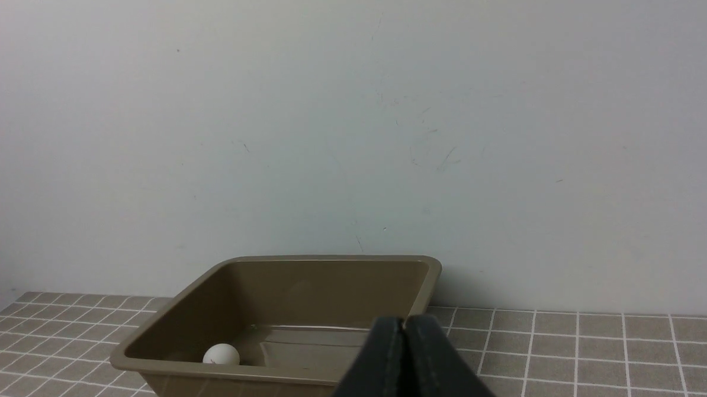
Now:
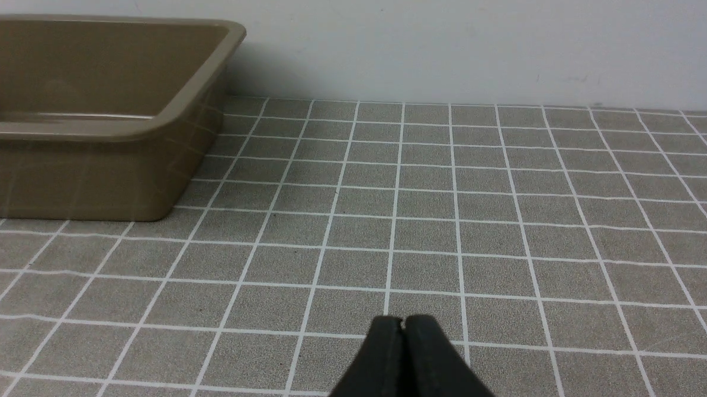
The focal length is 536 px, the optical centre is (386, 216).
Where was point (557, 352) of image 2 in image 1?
out of view
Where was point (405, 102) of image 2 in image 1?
[579, 311]
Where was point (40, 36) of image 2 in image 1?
[294, 273]
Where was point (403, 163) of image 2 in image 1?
[580, 381]
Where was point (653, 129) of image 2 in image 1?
out of view
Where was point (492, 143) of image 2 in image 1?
[668, 361]
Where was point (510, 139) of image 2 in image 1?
[686, 357]
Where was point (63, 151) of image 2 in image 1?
[319, 385]
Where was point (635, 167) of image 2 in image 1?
out of view
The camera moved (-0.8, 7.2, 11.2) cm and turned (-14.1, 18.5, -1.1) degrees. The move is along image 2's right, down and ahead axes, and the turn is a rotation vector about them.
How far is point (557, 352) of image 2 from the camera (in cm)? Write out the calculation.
Match in image 1: out of view, so can't triangulate
Depth ≈ 30.5 cm
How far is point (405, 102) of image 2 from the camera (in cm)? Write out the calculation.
Match in image 1: (579, 311)
Lens distortion: small
With the camera's turn undone = (579, 311) rotated by (14.1, -18.5, 1.1) degrees = (396, 177)
Disparity in y = 177 - 102 = 75 px
Pixels from centre = 177 - 216 = -39 px
Depth = (focal length · move down - pixels from centre · move ahead) / disparity = (536 · 7.2 - (-39) · 11.2) / 75 = (3859.2 - (-436.8)) / 75 = 4296 / 75 = 57.3 cm
